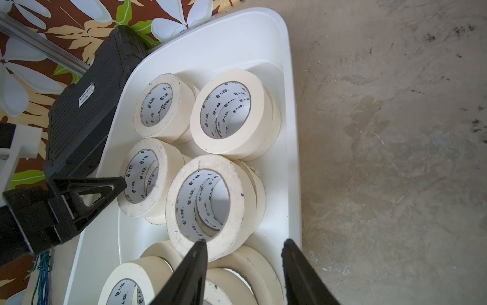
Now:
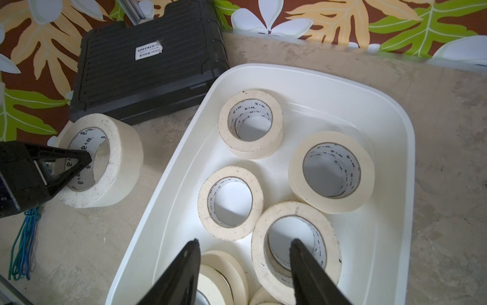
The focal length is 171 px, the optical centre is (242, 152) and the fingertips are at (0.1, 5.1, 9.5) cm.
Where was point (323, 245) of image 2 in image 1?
[226, 186]
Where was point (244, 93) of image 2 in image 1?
[150, 84]
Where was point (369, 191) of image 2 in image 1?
[261, 109]
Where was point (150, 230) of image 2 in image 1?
[96, 239]
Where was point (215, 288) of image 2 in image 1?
[143, 271]
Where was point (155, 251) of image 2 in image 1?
[113, 259]
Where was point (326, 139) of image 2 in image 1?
[216, 83]
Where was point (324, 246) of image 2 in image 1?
[226, 187]
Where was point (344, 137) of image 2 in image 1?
[233, 72]
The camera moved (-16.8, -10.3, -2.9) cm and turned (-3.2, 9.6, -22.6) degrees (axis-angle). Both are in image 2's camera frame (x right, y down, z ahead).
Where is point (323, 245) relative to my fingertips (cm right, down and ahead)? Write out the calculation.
In image 1: (226, 186)
Lens distortion: small
With the camera's turn undone = (226, 186) rotated by (3.2, -9.6, 22.6) degrees = (187, 163)
Disparity in x = 187 - 323 = -136 px
Pixels from centre = 187 - 242 = -55 px
Depth = (focal length * move right - pixels from centre * move ahead) / disparity = (171 * (-16.8) - (-55) * (-2.9)) / (-136) = (-2872.8 - 159.5) / (-136) = -3032.3 / (-136) = 22.3 cm
Right of the camera ~ 10.6 cm
Down from the camera ~ 11.3 cm
From the fingertips = (right, down, depth) - fingertips = (10.6, 11.3, 22.3) - (0.1, 5.1, 9.5) = (10.5, 6.2, 12.8) cm
Between the fingers? no
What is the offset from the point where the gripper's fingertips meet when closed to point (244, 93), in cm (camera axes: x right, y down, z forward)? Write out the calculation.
In image 1: (150, 84)
Lens distortion: small
With the camera's turn undone = (150, 84) rotated by (3.2, -9.6, 22.6) degrees = (148, 25)
Disparity in x = 148 - 244 = -96 px
Pixels from centre = 148 - 242 = -94 px
Depth = (focal length * move right - pixels from centre * move ahead) / disparity = (171 * (-16.8) - (-94) * (-2.9)) / (-96) = (-2872.8 - 272.6) / (-96) = -3145.4 / (-96) = 32.8 cm
Right of the camera ~ 0.4 cm
Down from the camera ~ -10.5 cm
From the fingertips = (right, down, depth) - fingertips = (0.4, -10.5, 32.8) - (0.1, 5.1, 9.5) = (0.3, -15.6, 23.3) cm
Between the fingers? no
